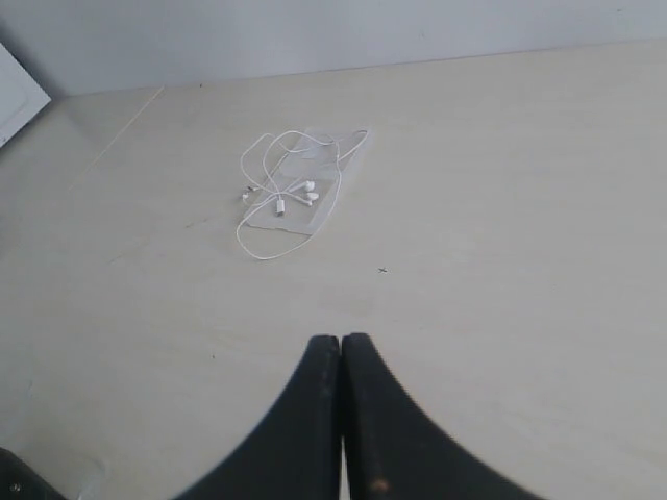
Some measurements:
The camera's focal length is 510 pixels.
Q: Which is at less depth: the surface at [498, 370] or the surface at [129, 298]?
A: surface at [498, 370]
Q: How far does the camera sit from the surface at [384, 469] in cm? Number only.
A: 6.7
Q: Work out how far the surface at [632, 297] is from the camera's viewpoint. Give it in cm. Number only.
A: 42.5
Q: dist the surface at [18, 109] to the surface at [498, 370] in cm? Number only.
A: 127.6
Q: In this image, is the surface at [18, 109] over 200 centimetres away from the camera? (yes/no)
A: no
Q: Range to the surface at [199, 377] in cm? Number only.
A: 54.3
